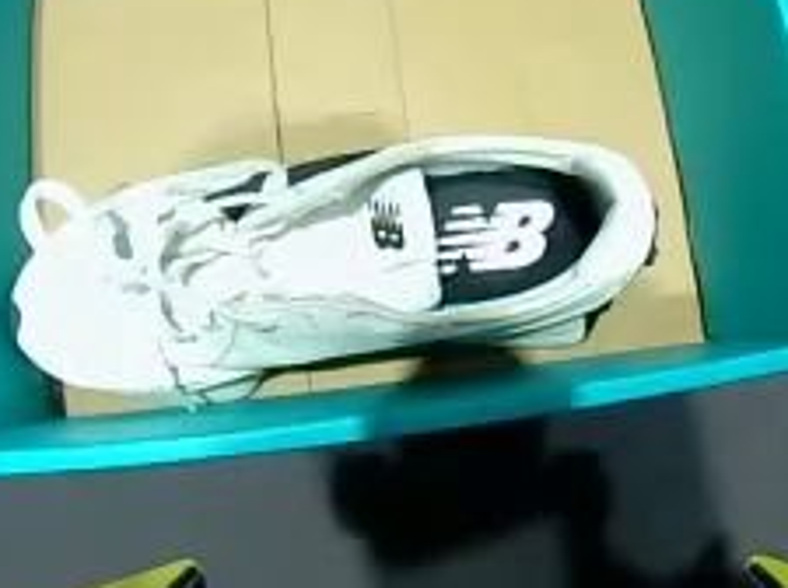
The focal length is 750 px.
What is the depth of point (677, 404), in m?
0.389
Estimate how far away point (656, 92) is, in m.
0.394
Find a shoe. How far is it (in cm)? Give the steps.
Location: (204, 281)
Opposite edges: (324, 166), (345, 357)
Apparent size = √((345 − 324)² + (357 − 166)²) = 192 px
True size ≈ 7.3 cm
Depth = focal length × true size ÷ apparent size = 750 × 7.3 ÷ 192 = 28.5 cm
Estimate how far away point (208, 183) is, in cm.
30.1
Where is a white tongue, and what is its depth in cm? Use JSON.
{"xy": [369, 253], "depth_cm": 27.1}
